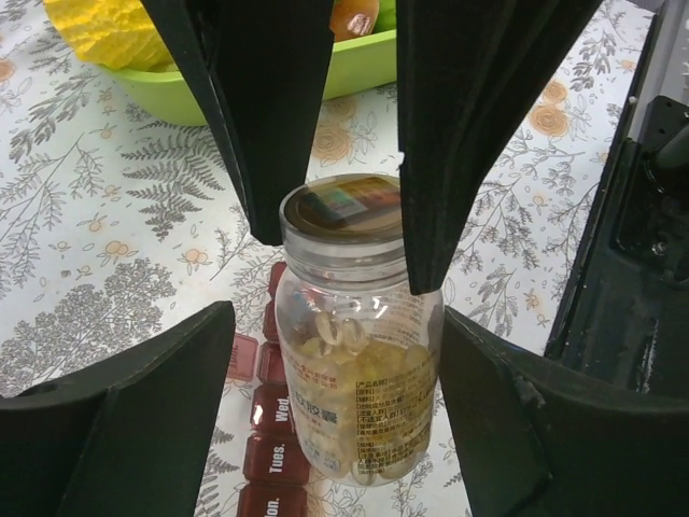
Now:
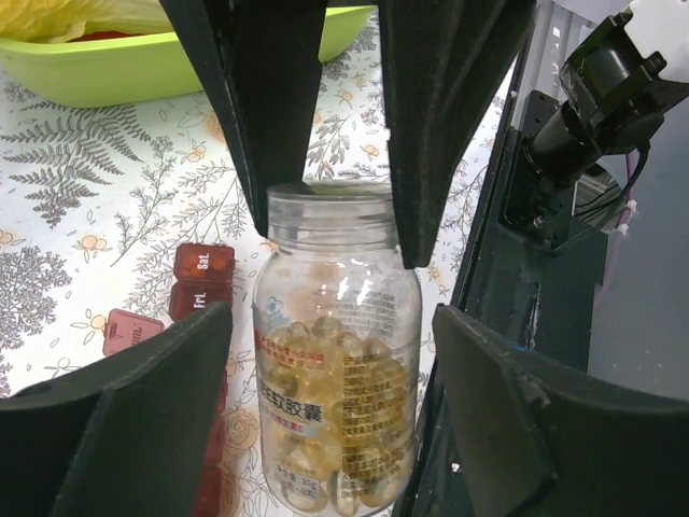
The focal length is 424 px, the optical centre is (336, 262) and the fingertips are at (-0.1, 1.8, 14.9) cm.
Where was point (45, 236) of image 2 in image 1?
[155, 248]
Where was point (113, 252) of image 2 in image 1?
[213, 266]
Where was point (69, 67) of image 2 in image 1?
[181, 91]
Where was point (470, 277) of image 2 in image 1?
[574, 307]
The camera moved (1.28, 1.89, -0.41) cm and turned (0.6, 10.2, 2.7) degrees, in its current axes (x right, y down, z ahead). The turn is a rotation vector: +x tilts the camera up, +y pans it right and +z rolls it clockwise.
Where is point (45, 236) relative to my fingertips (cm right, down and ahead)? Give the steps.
Same point in image 1: (155, 248)
Lens distortion: small
With the camera's turn undone = (155, 248) rotated by (-0.6, -10.2, -2.7) degrees = (57, 263)
Disparity in y = 263 - 236 = 27 px
Pixels from centre = 263 - 262 = 1 px
Depth = (focal length * move down - pixels from centre * move ahead) / disparity = (424 * 1.89 - 1 * (-0.41)) / 27 = (801.36 - (-0.41)) / 27 = 801.77 / 27 = 29.7 cm
Right of the camera ~ -20.6 cm
Down from the camera ~ -1.8 cm
Offset = (right, down, depth) - fingertips = (-20.6, -1.8, 29.7) - (-0.1, 1.8, 14.9) = (-20.5, -3.6, 14.8) cm
Would the fingertips close on that exact spot? no
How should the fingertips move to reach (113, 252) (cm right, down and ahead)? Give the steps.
Same point in image 1: (213, 266)
Lens distortion: small
With the camera's turn undone = (213, 266) rotated by (-0.6, -10.2, -2.7) degrees = (126, 279)
Disparity in y = 279 - 252 = 27 px
Pixels from centre = 279 - 262 = 17 px
Depth = (focal length * move down - pixels from centre * move ahead) / disparity = (424 * 1.89 - 17 * (-0.41)) / 27 = (801.36 - (-6.97)) / 27 = 808.33 / 27 = 29.9 cm
Right of the camera = (x - centre x) * depth / focal length = (113 - 336) * 29.9 / 424 = -15.7 cm
Down from the camera = (y - centre y) * depth / focal length = (252 - 262) * 29.9 / 424 = -0.7 cm
Offset = (right, down, depth) - fingertips = (-15.7, -0.7, 29.9) - (-0.1, 1.8, 14.9) = (-15.6, -2.5, 15.0) cm
Would the fingertips close on that exact spot? no
